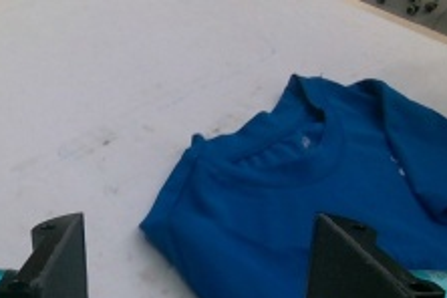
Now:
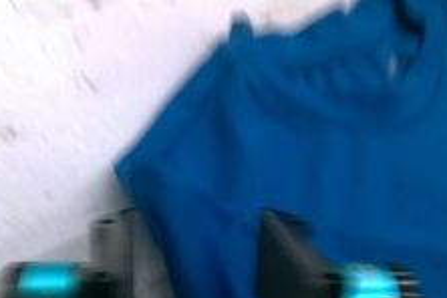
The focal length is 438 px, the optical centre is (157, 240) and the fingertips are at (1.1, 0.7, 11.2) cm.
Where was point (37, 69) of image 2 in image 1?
[79, 187]
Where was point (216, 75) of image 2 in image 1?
[187, 170]
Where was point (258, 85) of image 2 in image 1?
[215, 172]
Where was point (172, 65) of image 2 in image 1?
[161, 171]
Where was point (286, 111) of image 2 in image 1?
[236, 184]
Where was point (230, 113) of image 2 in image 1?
[199, 191]
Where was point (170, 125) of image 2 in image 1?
[164, 204]
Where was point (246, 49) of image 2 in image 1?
[202, 149]
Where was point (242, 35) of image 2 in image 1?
[198, 141]
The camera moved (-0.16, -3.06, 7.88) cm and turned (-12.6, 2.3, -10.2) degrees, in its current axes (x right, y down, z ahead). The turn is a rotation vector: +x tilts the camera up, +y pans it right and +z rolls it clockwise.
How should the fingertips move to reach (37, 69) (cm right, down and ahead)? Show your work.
In image 1: (79, 187)
Lens distortion: small
Without the rotation = (79, 187) rotated by (12.6, -2.3, 10.2) degrees = (76, 69)
Disparity in x = 76 - 37 = 39 px
Pixels from centre = 76 - 157 = -81 px
Depth = (focal length · move right - pixels from centre · move ahead) / disparity = (438 · (-0.16) - (-81) · 7.88) / 39 = (-70.08 - (-638.28)) / 39 = 568.2 / 39 = 14.6 cm
Right of the camera = (x - centre x) · depth / focal length = (37 - 157) · 14.6 / 438 = -4.0 cm
Down from the camera = (y - centre y) · depth / focal length = (69 - 240) · 14.6 / 438 = -5.7 cm
Offset = (right, down, depth) - fingertips = (-4.0, -5.7, 14.6) - (1.1, 0.7, 11.2) = (-5.1, -6.4, 3.4) cm
Between the fingers? no
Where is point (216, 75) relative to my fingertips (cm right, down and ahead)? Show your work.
In image 1: (187, 170)
Lens distortion: small
Without the rotation = (187, 170) rotated by (12.6, -2.3, 10.2) degrees = (192, 72)
Disparity in x = 192 - 216 = -24 px
Pixels from centre = 192 - 157 = 35 px
Depth = (focal length · move right - pixels from centre · move ahead) / disparity = (438 · (-0.16) - 35 · 7.88) / (-24) = (-70.08 - 275.8) / (-24) = -345.88 / (-24) = 14.4 cm
Right of the camera = (x - centre x) · depth / focal length = (216 - 157) · 14.4 / 438 = 1.9 cm
Down from the camera = (y - centre y) · depth / focal length = (75 - 240) · 14.4 / 438 = -5.4 cm
Offset = (right, down, depth) - fingertips = (1.9, -5.4, 14.4) - (1.1, 0.7, 11.2) = (0.8, -6.1, 3.2) cm
Between the fingers? no
